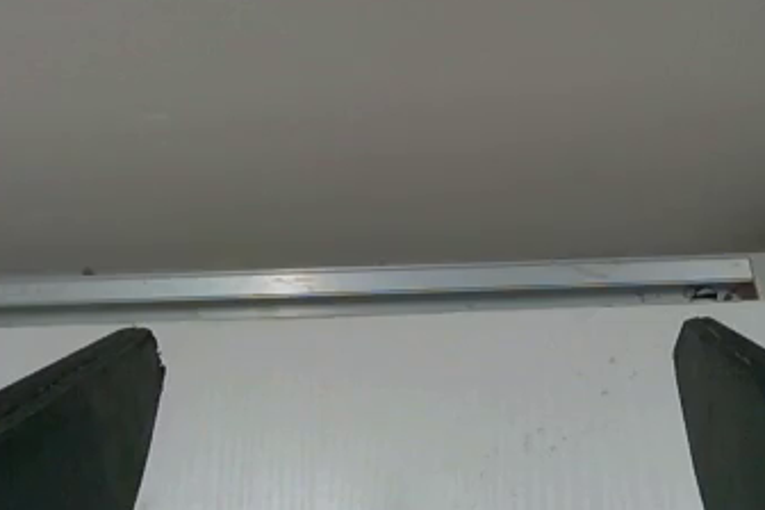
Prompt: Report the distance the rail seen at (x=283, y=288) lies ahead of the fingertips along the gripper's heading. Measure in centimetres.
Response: 11 centimetres

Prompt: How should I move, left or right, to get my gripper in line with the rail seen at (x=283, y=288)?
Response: left

